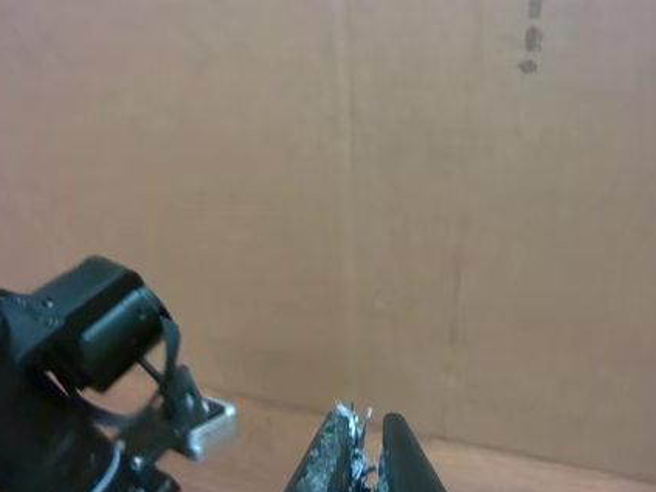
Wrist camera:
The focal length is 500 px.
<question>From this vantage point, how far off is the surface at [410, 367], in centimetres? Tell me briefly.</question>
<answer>Around 67.6 centimetres.</answer>
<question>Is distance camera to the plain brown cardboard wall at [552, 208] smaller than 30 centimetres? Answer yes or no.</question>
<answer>No.</answer>
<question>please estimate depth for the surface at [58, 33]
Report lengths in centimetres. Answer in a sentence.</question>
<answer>The camera is 64.1 centimetres from the surface at [58, 33].</answer>
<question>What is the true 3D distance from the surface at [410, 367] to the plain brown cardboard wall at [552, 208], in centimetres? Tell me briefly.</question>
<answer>Just about 29.2 centimetres.</answer>
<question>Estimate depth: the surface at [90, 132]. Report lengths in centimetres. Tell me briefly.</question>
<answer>Roughly 69.5 centimetres from the viewpoint.</answer>
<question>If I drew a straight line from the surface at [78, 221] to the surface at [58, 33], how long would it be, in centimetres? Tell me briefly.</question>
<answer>26.5 centimetres or so.</answer>
